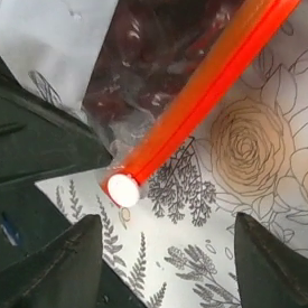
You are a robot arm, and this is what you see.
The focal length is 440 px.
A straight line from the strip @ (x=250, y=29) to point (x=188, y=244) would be 11.4cm long.
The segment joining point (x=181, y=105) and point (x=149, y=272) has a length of 11.6cm.
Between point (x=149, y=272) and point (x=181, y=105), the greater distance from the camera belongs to point (x=149, y=272).
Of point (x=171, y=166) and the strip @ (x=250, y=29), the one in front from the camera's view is the strip @ (x=250, y=29).
